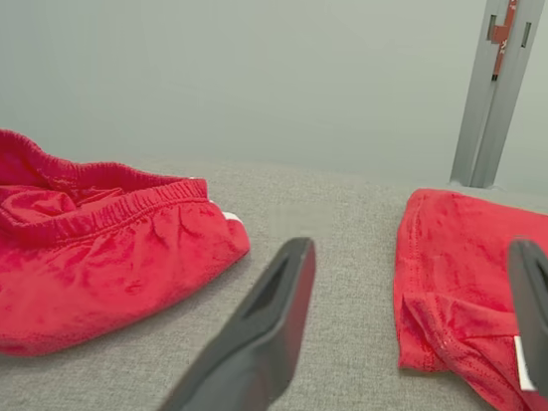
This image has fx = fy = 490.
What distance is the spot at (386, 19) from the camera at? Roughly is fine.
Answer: 68 centimetres.
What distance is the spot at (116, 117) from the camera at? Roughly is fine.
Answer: 81 centimetres.
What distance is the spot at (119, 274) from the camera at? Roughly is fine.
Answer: 29 centimetres.
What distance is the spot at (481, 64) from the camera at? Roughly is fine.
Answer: 68 centimetres.
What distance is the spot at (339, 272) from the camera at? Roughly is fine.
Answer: 32 centimetres.
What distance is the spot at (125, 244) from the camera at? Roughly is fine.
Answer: 30 centimetres.
